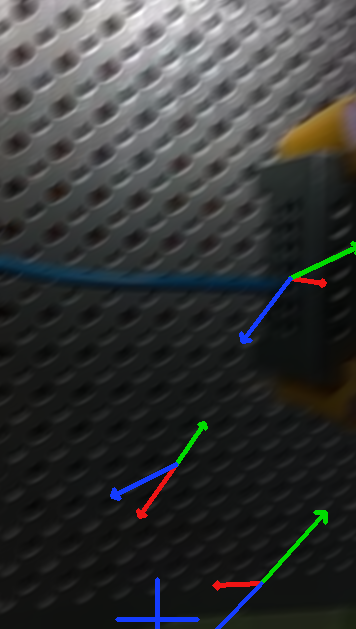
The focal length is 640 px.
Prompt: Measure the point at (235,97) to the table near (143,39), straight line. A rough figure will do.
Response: 5 centimeters

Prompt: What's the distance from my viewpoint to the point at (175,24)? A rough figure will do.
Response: 31 centimeters

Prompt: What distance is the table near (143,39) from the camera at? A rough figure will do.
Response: 31 centimeters

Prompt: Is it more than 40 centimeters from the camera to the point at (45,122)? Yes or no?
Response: No

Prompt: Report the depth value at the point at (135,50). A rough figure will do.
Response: 31 centimeters

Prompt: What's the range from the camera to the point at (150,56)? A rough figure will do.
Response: 31 centimeters

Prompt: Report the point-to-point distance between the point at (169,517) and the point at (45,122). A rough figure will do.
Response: 22 centimeters

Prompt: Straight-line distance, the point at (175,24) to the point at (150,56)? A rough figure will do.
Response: 2 centimeters

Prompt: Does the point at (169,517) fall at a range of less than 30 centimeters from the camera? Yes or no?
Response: No

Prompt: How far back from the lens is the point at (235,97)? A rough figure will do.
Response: 33 centimeters

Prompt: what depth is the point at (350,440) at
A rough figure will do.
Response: 39 centimeters

